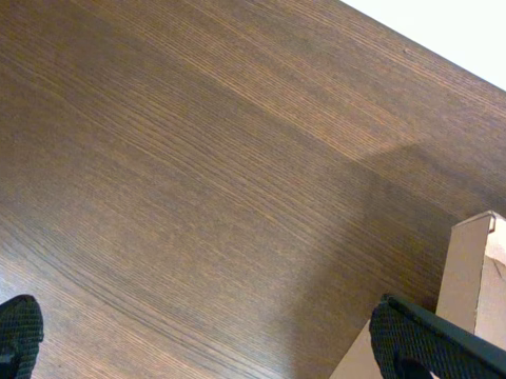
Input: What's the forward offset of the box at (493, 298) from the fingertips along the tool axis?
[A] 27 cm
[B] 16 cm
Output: [B] 16 cm
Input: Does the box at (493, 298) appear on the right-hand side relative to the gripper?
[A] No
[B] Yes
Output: [B] Yes
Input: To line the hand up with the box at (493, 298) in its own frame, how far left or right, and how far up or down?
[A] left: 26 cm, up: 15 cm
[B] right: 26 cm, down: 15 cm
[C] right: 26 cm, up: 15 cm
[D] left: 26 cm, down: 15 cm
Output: [B] right: 26 cm, down: 15 cm
